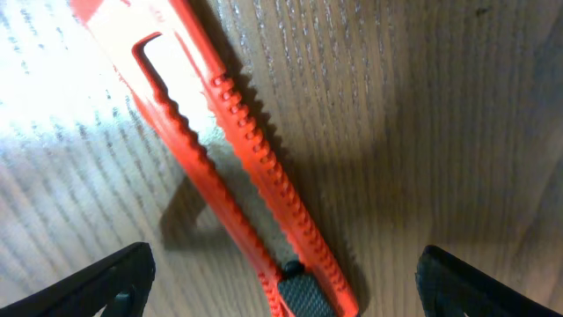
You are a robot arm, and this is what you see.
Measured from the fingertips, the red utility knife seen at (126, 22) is 8.0 cm away.
